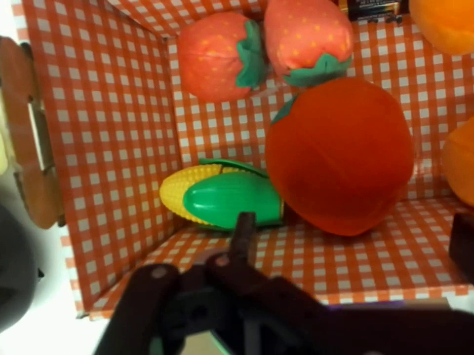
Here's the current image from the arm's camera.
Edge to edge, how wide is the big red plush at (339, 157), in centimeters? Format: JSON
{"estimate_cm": 6.8}

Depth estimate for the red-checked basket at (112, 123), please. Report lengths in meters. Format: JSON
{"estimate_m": 0.195}

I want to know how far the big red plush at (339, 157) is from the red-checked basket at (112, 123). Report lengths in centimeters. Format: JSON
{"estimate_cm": 12.2}

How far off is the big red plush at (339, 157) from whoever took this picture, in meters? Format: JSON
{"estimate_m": 0.172}

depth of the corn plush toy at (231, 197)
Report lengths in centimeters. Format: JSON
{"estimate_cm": 20.9}

